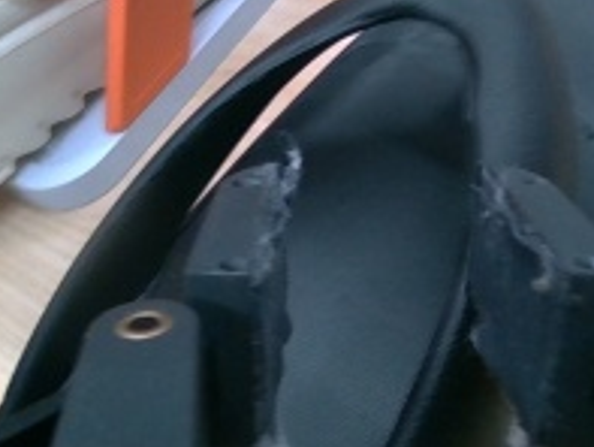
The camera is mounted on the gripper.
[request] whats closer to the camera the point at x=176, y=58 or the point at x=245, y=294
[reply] The point at x=245, y=294
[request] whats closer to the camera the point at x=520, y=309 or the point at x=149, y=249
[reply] The point at x=520, y=309
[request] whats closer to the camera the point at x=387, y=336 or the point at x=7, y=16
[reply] The point at x=387, y=336
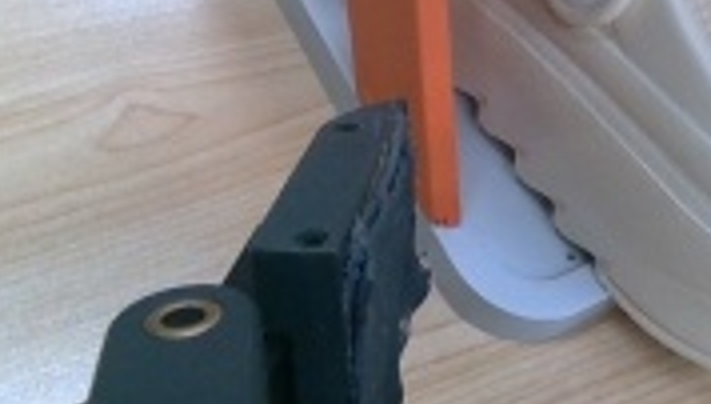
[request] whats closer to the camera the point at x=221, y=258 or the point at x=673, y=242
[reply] The point at x=673, y=242
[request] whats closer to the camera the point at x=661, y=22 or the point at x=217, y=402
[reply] The point at x=217, y=402
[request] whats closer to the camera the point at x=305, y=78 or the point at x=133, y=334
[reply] The point at x=133, y=334
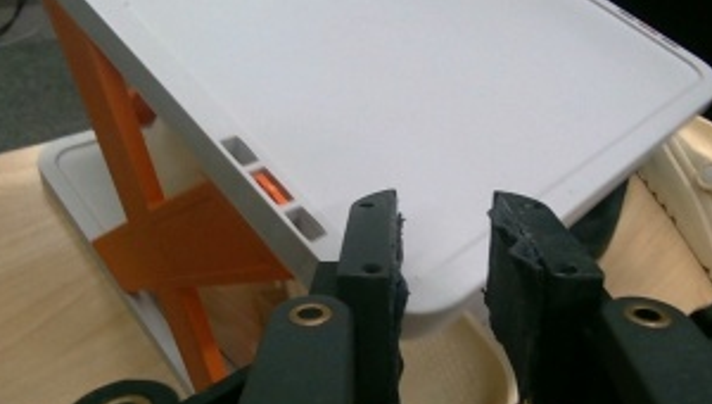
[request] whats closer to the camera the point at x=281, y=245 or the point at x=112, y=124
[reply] The point at x=281, y=245
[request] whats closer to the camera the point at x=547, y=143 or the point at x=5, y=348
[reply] The point at x=547, y=143
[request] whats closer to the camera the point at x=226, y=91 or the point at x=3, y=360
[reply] The point at x=226, y=91
